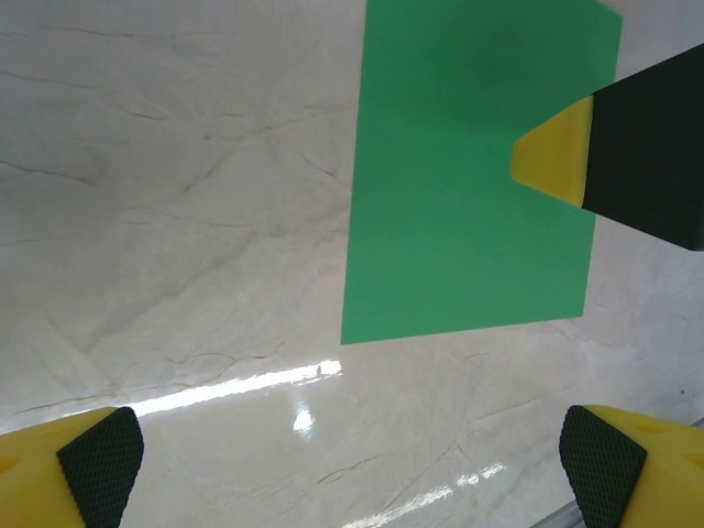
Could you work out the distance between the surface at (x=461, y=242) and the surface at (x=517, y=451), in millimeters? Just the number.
146

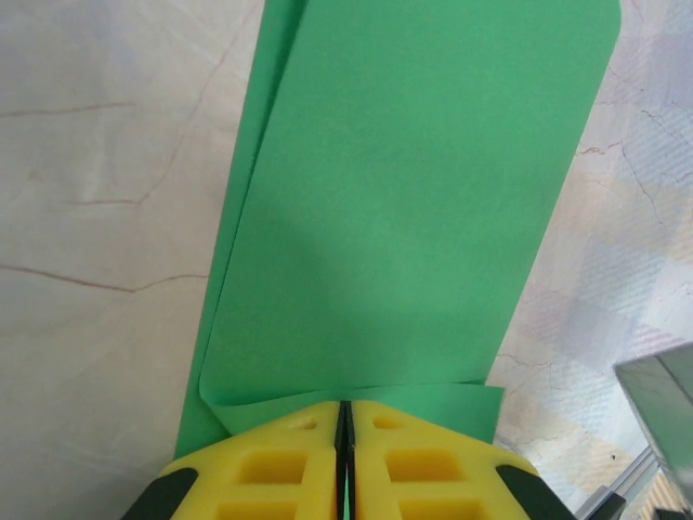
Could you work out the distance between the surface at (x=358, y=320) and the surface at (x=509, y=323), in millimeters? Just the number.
66

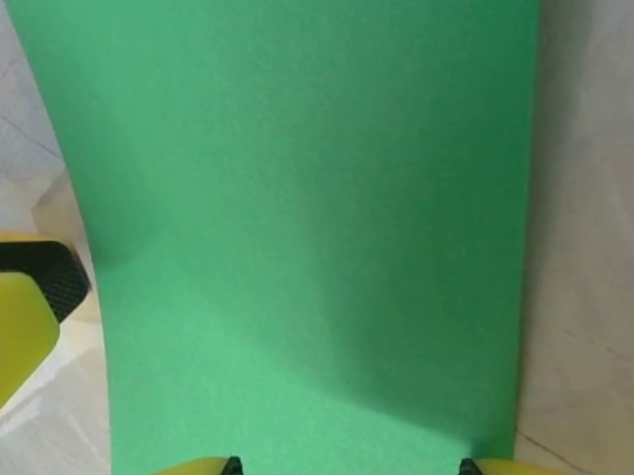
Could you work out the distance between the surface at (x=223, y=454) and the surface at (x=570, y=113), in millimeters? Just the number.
103

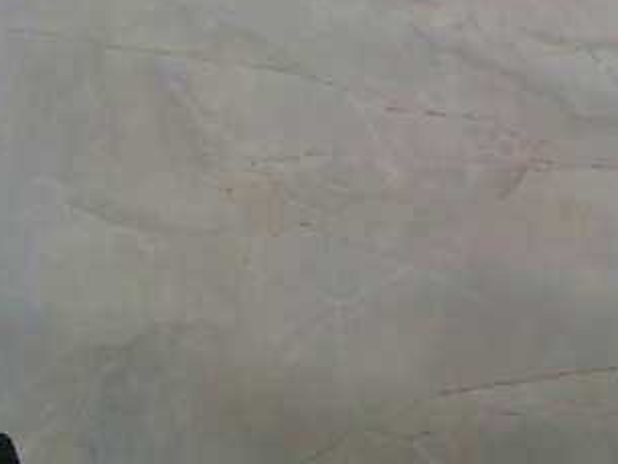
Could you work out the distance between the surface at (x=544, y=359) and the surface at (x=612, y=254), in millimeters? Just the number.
29

